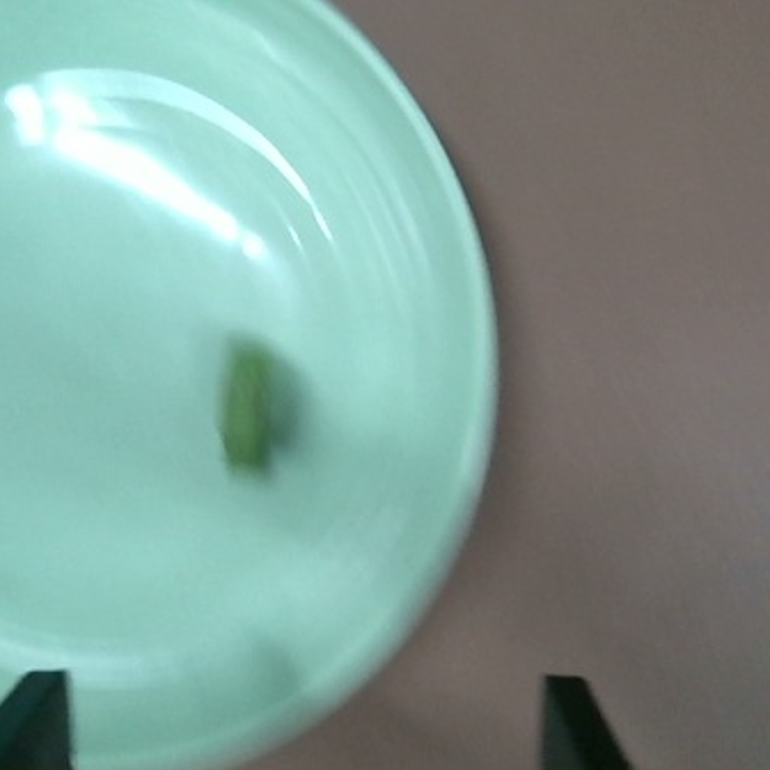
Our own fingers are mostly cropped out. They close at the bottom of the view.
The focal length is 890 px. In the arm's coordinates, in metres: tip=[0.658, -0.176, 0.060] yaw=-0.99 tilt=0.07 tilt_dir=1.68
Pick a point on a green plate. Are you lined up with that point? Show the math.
Green plate: pixel (49, 152)
Spot straight below the gripper: (330, 644)
Error right in the picture: about -0.069 m
Error up in the picture: about 0.121 m
Picture right, in the arm's axes = (cos(yaw), sin(yaw)) = (cos(-0.99), sin(-0.99)) = (0.549, -0.836)
Picture up, in the arm's axes = (-sin(yaw), cos(yaw)) = (0.836, 0.549)
Move = error right * picture right + error up * picture up = -0.069 * (0.549, -0.836) + 0.121 * (0.836, 0.549) = (0.063, 0.124) m
Goal = tip + move = (0.658, -0.176) + (0.063, 0.124) = (0.721, -0.052) m
Distance to move = sqrt(0.063^2 + 0.124^2) = 0.139 m
Lined up (within 0.02 m)? 0.139 >= 0.02, so no
